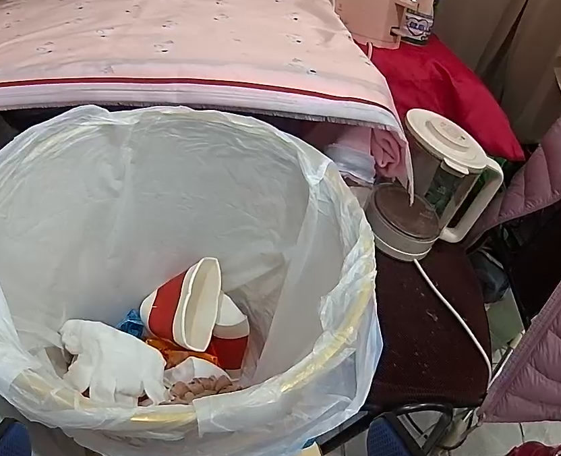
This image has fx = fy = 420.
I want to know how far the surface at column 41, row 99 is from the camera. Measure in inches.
12.6 inches.
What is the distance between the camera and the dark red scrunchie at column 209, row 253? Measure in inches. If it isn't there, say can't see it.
can't see it
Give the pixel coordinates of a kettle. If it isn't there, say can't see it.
column 440, row 176
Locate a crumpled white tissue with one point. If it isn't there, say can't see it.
column 116, row 364
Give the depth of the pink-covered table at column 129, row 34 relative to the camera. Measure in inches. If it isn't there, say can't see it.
16.1 inches.
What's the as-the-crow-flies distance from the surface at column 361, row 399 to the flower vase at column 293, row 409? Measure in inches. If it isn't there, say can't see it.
can't see it
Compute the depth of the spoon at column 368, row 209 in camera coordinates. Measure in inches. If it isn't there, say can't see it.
can't see it
